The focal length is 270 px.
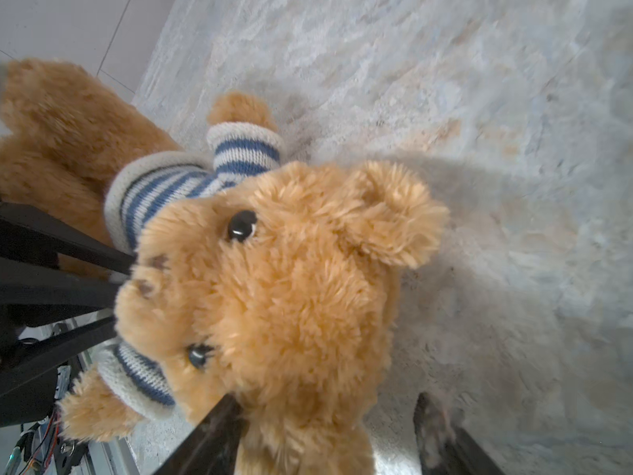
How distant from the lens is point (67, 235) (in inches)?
6.51

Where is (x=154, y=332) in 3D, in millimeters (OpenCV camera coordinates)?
(-56, 31, 92)

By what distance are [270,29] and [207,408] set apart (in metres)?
0.333

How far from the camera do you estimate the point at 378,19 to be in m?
0.213

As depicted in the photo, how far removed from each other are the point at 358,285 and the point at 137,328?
7.7 cm

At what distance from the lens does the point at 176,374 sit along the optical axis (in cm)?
9.7

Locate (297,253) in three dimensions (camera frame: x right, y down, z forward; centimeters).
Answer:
(-0.6, 0.5, 9.0)

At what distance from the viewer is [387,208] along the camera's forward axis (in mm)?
90

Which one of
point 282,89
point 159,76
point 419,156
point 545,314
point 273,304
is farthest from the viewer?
point 159,76

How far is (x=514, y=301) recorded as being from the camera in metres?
0.116

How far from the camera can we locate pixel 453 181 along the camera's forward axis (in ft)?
0.482

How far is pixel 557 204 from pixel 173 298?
16.4cm

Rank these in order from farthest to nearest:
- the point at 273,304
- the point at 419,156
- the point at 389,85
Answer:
the point at 389,85, the point at 419,156, the point at 273,304

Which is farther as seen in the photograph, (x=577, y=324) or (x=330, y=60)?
(x=330, y=60)

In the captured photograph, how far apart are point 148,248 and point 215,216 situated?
2.5 centimetres

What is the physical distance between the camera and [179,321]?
0.305ft

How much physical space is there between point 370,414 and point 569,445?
3.18 inches

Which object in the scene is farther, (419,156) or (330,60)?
(330,60)

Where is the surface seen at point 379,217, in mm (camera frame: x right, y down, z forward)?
(21, -6, 88)

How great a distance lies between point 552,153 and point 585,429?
0.357ft

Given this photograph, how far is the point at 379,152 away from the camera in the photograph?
0.179 m

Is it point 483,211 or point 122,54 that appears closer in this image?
point 483,211

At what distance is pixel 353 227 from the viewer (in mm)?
89
